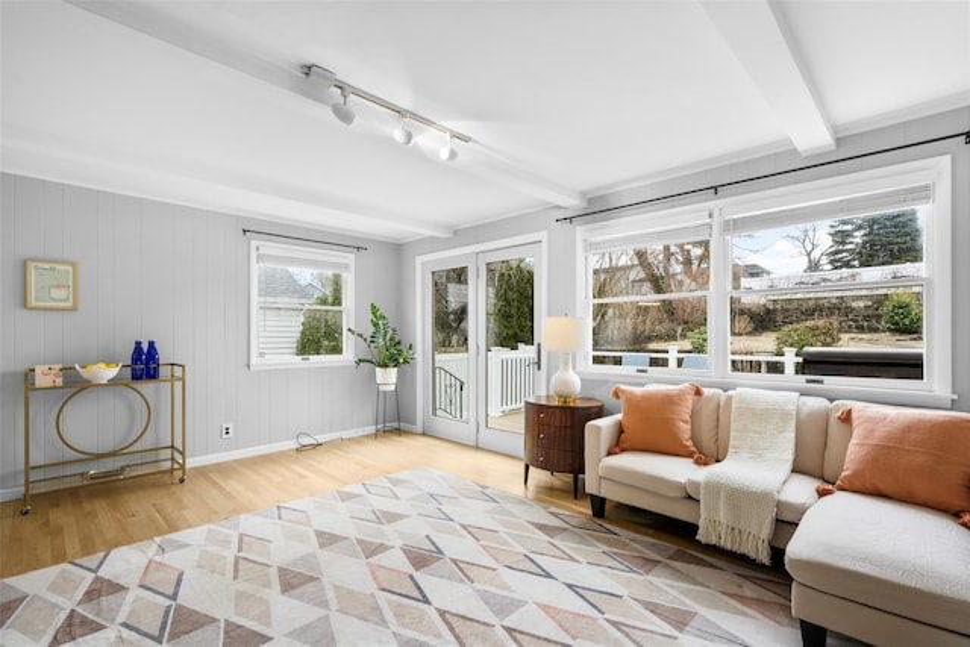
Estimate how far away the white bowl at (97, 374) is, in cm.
344.4
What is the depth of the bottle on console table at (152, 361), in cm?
381.6
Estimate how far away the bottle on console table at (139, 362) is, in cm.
374.6
